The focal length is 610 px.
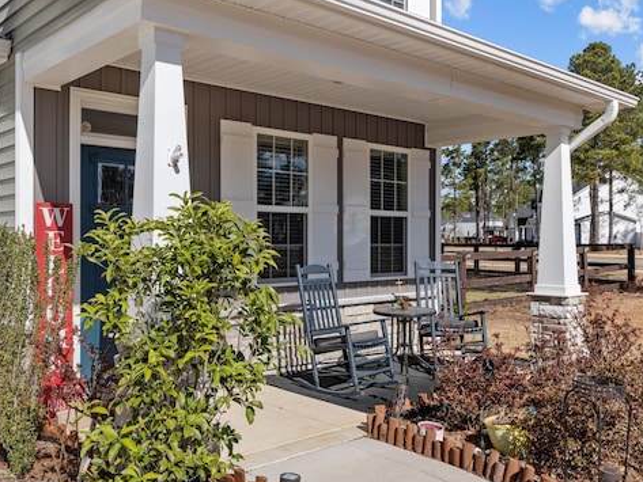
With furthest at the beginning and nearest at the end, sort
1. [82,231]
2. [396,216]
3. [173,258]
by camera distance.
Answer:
[396,216] > [82,231] > [173,258]

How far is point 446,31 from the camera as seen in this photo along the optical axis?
4.44 metres

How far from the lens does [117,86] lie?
4.80 m

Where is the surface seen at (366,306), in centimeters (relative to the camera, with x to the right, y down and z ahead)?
(49, 72, 681)

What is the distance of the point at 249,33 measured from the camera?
3.61 m

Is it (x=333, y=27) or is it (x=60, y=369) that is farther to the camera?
(x=333, y=27)

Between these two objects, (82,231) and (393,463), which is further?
(82,231)

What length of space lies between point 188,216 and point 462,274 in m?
7.06

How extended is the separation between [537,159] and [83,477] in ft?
70.2

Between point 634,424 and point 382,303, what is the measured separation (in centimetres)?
360

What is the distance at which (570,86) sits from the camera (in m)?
5.78

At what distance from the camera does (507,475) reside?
10.5 feet

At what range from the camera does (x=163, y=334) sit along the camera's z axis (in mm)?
2384

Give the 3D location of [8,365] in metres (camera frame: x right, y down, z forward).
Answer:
(-1.71, 0.68, 3.28)

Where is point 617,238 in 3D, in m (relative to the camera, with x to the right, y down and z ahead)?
(17.81, -0.16, 37.54)

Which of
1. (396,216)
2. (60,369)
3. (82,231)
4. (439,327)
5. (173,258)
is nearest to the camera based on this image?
(173,258)

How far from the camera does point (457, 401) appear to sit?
389 centimetres

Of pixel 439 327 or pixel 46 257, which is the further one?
pixel 439 327

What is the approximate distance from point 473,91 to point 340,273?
93.1 inches

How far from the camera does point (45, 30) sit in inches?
156

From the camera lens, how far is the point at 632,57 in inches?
935

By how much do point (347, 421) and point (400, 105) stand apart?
3.54 meters

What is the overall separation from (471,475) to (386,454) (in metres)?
0.53
